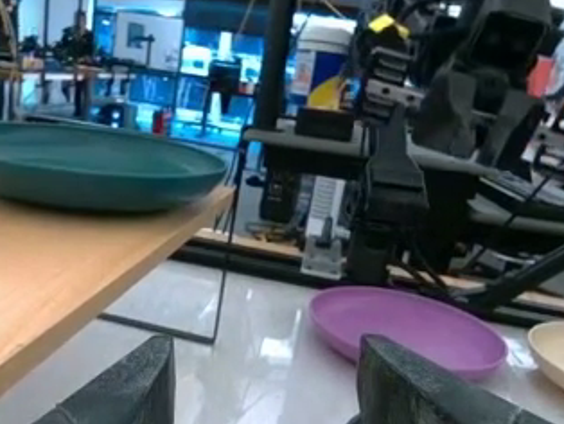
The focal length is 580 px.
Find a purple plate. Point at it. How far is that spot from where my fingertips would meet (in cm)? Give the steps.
Where the fingertips would meet: pixel (268, 371), depth ≈ 11.0 cm
Purple plate: pixel (431, 327), depth ≈ 62.5 cm
Forward = object depth − fingertip depth = 62.5 − 11.0 = 51.5 cm
Right of the fingertips ≈ 22.3 cm
Down from the fingertips ≈ 4.3 cm
Straight-line distance = √(forward² + right² + down²) = √(51.5² + 22.3² + 4.3²) = 56.3 cm
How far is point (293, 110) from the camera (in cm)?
123.8
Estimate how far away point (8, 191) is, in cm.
34.3
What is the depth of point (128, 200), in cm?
34.1
